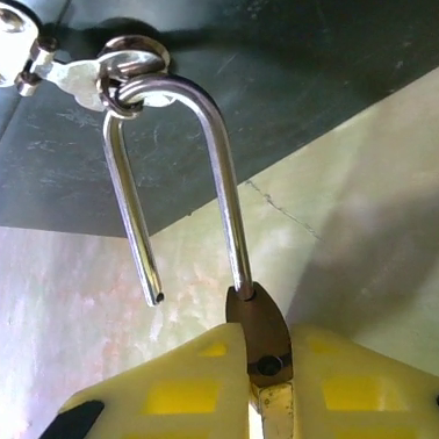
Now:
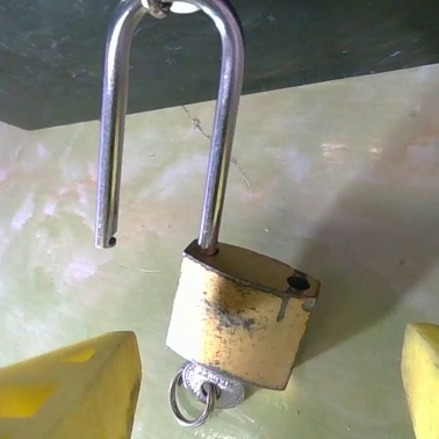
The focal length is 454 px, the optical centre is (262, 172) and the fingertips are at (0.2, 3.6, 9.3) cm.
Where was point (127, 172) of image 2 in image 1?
[221, 264]
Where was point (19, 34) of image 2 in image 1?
[77, 165]
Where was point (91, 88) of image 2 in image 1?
[159, 190]
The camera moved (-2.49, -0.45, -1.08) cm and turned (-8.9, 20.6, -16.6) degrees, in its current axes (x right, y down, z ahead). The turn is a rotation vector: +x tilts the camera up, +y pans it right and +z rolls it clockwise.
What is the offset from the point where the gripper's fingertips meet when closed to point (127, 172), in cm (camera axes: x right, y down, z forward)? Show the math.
Match in image 1: (221, 264)
Lens distortion: small
Without the rotation = (221, 264) rotated by (8.9, -20.6, 16.6) degrees = (30, 157)
Parallax in x = 30 - 127 = -97 px
Pixels from centre = 30 - 262 = -232 px
Depth = (focal length * move right - pixels from centre * move ahead) / parallax = (454 * (-2.49) - (-232) * (-1.08)) / (-97) = (-1130.46 - 250.56) / (-97) = -1381.02 / (-97) = 14.2 cm
Right of the camera = (x - centre x) * depth / focal length = (127 - 262) * 14.2 / 454 = -4.2 cm
Down from the camera = (y - centre y) * depth / focal length = (172 - 172) * 14.2 / 454 = 0.0 cm
From the fingertips = (right, down, depth) - fingertips = (-4.2, 0.0, 14.2) - (0.2, 3.6, 9.3) = (-4.4, -3.6, 4.9) cm
Between the fingers? no
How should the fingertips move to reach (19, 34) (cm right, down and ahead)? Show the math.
Match in image 1: (77, 165)
Lens distortion: small
Without the rotation = (77, 165) rotated by (8.9, -20.6, 16.6) degrees = (-139, -14)
Parallax in x = -139 - 19 = -158 px
Pixels from centre = -139 - 262 = -401 px
Depth = (focal length * move right - pixels from centre * move ahead) / parallax = (454 * (-2.49) - (-401) * (-1.08)) / (-158) = (-1130.46 - 433.08) / (-158) = -1563.54 / (-158) = 9.9 cm
Right of the camera = (x - centre x) * depth / focal length = (19 - 262) * 9.9 / 454 = -5.3 cm
Down from the camera = (y - centre y) * depth / focal length = (34 - 172) * 9.9 / 454 = -3.0 cm
From the fingertips = (right, down, depth) - fingertips = (-5.3, -3.0, 9.9) - (0.2, 3.6, 9.3) = (-5.5, -6.6, 0.6) cm
Between the fingers? no
